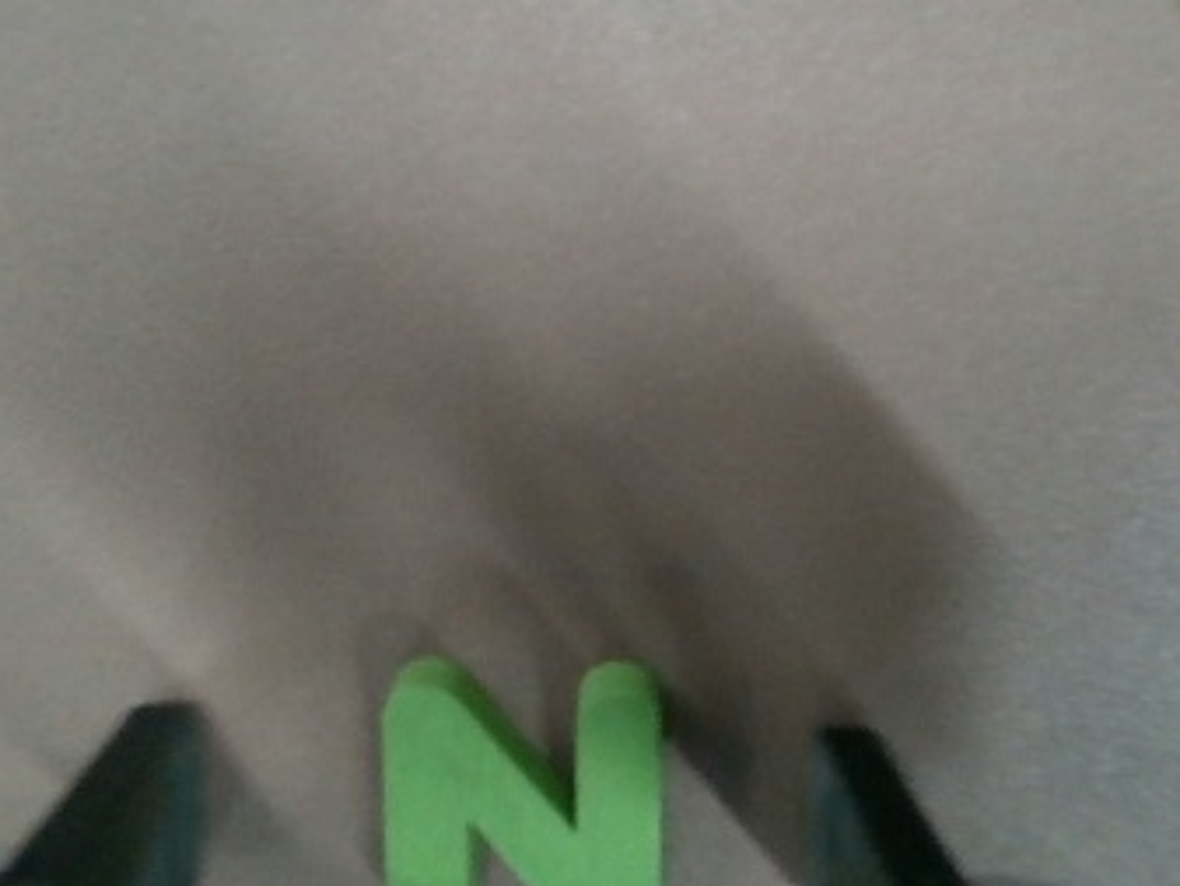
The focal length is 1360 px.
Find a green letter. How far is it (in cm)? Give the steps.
Location: (463, 779)
Edge pixels: (388, 809), (661, 815)
Size in pixels = sqrt((661 - 388)^2 + (815 - 809)^2) = 273 px
Actual size ≈ 2.9 cm
Distance = focal length * actual size / size in pixels = 1360 * 2.9 / 273 = 14.4 cm
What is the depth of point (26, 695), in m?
0.152
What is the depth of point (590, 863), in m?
0.144
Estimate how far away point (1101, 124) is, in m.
0.136
